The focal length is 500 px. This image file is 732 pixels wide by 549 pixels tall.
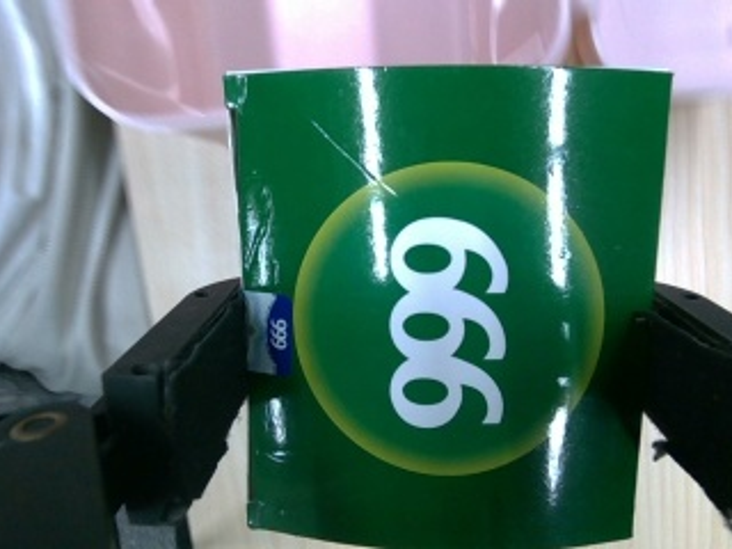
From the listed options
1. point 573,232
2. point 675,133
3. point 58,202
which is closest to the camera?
point 573,232

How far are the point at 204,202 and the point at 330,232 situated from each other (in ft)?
0.758

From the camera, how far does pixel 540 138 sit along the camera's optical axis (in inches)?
2.87

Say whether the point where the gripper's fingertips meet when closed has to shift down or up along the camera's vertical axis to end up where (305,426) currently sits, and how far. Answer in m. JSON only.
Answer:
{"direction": "down", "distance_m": 0.020}

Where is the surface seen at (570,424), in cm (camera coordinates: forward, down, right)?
(8.1, 2.5, 3.4)

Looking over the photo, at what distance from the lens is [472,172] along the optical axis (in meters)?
0.074

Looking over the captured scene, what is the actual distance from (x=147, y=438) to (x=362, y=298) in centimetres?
3.6

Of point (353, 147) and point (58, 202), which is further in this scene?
point (58, 202)

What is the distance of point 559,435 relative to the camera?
81 mm

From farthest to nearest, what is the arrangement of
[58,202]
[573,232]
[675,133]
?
[58,202] → [675,133] → [573,232]

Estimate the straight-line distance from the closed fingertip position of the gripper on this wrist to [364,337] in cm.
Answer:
3.5

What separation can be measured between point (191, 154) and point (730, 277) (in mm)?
333

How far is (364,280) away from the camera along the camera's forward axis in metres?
0.079

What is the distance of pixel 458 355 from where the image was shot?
0.262ft

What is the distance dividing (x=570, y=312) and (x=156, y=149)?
0.268 meters

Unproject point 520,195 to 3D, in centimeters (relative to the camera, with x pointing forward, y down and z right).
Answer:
(7.4, -1.2, 2.4)

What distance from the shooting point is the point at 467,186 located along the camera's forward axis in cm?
7.5

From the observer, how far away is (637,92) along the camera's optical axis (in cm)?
7.3

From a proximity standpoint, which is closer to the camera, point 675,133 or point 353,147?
point 353,147

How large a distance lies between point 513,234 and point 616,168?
19 mm

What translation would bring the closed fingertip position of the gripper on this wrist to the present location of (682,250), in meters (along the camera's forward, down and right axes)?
(0.181, -0.021, 0.179)

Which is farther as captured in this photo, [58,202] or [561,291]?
[58,202]

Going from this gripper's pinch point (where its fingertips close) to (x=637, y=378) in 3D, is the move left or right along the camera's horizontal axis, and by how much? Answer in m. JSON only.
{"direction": "right", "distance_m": 0.031}

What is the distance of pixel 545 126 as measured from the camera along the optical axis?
0.073m

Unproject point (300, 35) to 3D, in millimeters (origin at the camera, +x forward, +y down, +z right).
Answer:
(276, -132, -36)

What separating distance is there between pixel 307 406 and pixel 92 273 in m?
0.319

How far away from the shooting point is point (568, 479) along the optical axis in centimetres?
8.3
